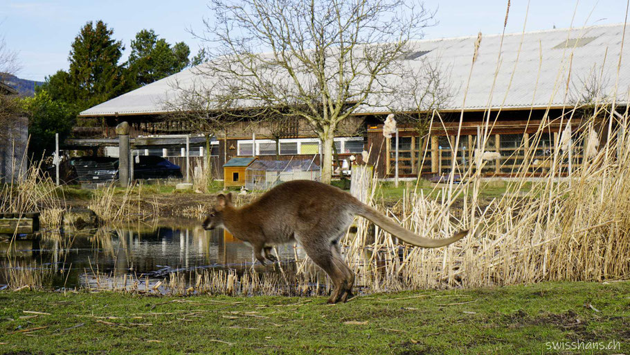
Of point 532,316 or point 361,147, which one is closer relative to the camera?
point 532,316

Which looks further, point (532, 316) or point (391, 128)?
point (391, 128)

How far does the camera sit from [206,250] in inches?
477

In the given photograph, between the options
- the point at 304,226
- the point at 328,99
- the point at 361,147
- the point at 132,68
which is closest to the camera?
the point at 304,226

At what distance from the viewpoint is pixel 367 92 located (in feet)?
76.0

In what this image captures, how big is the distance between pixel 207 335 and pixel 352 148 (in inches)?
1134

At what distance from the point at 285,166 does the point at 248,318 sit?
62.8 ft

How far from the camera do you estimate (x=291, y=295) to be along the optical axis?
7102mm

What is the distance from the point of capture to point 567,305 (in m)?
5.16

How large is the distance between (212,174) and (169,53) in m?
33.4

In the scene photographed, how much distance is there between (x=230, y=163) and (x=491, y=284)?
19231 mm

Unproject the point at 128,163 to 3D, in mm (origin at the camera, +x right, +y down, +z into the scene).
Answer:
(-8395, -607, 26359)

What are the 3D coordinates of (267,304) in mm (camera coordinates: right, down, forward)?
(-463, 1239, 5715)

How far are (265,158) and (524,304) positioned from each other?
27.9 meters

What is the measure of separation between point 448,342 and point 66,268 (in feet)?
24.9

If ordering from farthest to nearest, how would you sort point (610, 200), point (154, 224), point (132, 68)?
point (132, 68) → point (154, 224) → point (610, 200)

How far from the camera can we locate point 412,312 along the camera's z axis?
17.0 feet

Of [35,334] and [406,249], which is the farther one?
[406,249]

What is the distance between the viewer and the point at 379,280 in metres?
7.56

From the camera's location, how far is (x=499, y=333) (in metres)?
4.29

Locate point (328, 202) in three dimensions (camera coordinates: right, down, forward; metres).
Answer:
(0.13, 0.24, 5.64)

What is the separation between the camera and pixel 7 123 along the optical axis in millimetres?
24562

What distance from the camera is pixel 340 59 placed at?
23391mm
